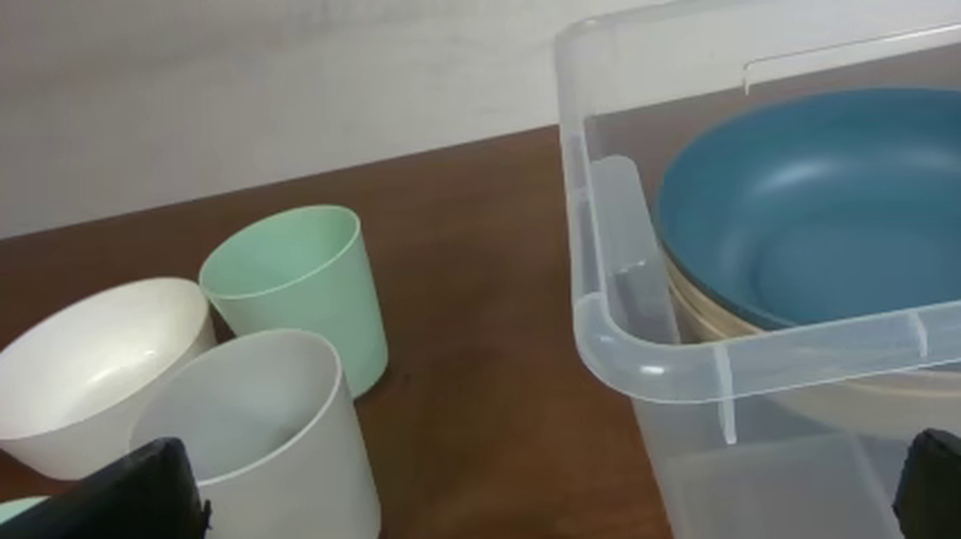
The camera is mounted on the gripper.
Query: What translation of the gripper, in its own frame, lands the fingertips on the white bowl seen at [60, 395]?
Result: 272 mm left, 192 mm down and 243 mm forward
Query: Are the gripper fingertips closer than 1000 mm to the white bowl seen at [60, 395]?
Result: yes
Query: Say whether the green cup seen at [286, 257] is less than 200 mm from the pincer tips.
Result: no
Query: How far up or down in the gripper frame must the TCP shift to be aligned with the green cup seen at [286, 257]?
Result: 113 mm down
